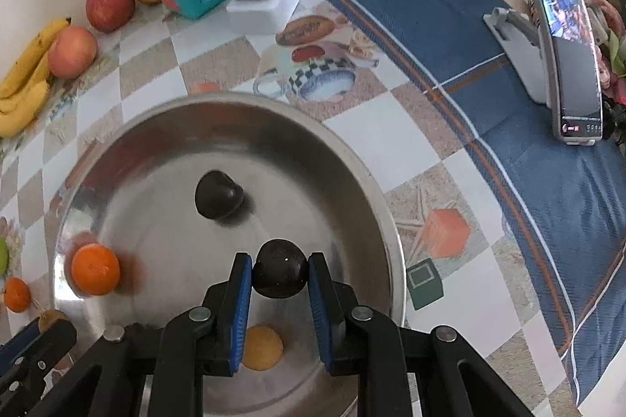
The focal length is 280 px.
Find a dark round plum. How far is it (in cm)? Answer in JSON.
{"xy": [280, 274], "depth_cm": 11.5}
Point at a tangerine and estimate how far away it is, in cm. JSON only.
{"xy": [95, 269], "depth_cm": 15.5}
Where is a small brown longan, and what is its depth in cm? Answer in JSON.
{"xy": [263, 349], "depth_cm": 12.6}
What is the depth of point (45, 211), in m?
0.221
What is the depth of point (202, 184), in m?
0.163
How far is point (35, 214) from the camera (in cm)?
22.5
